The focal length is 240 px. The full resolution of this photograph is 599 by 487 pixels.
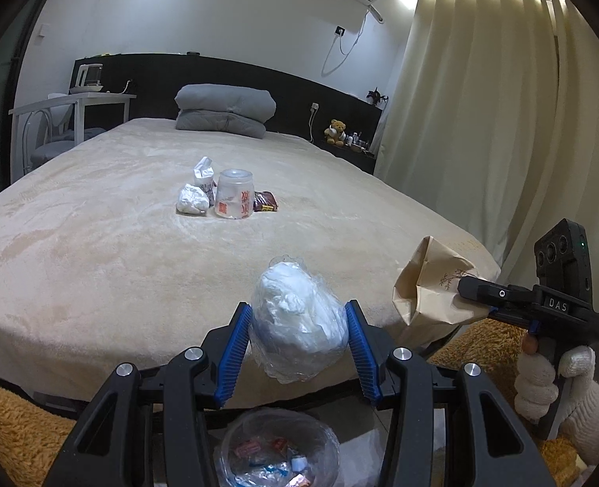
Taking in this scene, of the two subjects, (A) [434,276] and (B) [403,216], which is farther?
(B) [403,216]

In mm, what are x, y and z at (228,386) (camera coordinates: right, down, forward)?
(-23, 46, 67)

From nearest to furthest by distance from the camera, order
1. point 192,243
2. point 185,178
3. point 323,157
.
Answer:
1. point 192,243
2. point 185,178
3. point 323,157

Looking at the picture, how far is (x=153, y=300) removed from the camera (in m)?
0.220

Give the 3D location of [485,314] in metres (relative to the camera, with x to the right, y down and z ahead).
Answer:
(0.156, 0.059, 0.154)

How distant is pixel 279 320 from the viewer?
8.0 centimetres

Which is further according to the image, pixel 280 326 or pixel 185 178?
pixel 185 178

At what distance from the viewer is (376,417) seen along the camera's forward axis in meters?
0.588

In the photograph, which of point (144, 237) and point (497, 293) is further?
point (144, 237)

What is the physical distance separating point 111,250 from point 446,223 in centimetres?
93.9

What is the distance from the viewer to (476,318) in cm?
15.7

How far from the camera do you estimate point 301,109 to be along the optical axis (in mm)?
2002

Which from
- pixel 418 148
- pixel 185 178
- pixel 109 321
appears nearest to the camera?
pixel 109 321

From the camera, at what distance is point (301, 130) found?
6.922 ft

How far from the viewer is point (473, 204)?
1.184 meters

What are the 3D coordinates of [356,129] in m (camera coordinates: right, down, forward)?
(0.593, -1.194, 2.314)

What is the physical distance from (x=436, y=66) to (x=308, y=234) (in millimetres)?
2163

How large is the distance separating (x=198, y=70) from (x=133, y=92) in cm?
56.2

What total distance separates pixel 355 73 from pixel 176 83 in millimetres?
1722

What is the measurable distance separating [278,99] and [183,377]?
2250 millimetres

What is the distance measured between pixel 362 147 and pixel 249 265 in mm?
2371

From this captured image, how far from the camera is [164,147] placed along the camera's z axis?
752mm

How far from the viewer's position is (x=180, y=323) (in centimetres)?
21.8
